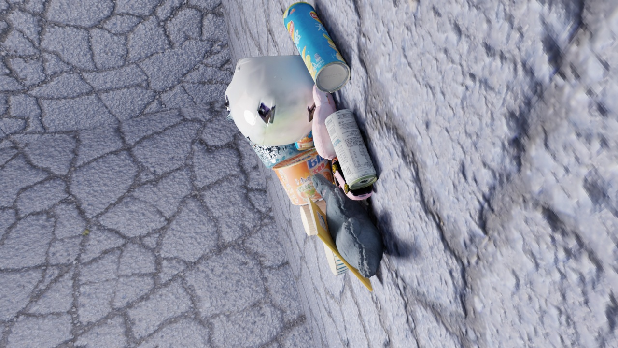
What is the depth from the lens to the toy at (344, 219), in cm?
89.8
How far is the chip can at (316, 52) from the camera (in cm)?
87.2
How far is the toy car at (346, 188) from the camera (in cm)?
89.4
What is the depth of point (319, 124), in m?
0.91
